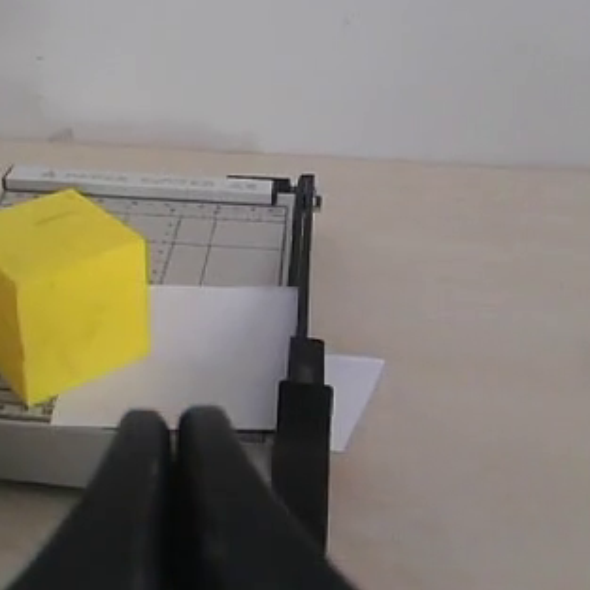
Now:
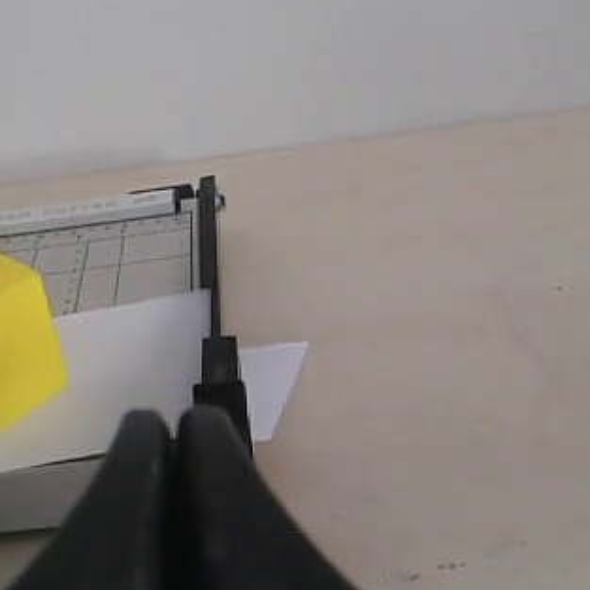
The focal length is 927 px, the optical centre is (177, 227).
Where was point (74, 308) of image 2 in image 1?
[160, 279]
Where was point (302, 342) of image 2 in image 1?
[379, 359]
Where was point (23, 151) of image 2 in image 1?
[125, 115]
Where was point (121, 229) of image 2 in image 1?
[215, 210]
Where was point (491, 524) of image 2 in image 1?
[553, 581]
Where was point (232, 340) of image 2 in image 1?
[320, 343]
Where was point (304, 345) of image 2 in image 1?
[380, 363]
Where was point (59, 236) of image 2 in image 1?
[154, 206]
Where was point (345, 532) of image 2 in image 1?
[402, 557]
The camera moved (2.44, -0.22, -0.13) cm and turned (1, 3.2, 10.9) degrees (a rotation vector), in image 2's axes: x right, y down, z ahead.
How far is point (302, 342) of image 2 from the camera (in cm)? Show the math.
In image 1: (379, 359)
Lens distortion: small
Without the rotation = (379, 359) rotated by (-1, -3.2, -10.9) degrees = (349, 338)
Shift in x = 349 - 302 = 47 px
Pixels from centre = 349 - 177 = 172 px
Depth = (focal length · move right - pixels from centre · move ahead) / shift = (927 · 2.44 - 172 · (-0.13)) / 47 = (2261.88 - (-22.36)) / 47 = 2284.24 / 47 = 48.6 cm
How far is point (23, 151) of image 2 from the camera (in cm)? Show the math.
In image 1: (125, 115)
Lens distortion: small
Without the rotation = (125, 115) rotated by (-1, -3.2, -10.9) degrees = (54, 148)
Shift in x = 54 - 23 = 31 px
Pixels from centre = 54 - 177 = -123 px
Depth = (focal length · move right - pixels from centre · move ahead) / shift = (927 · 2.44 - (-123) · (-0.13)) / 31 = (2261.88 - 15.99) / 31 = 2245.89 / 31 = 72.4 cm
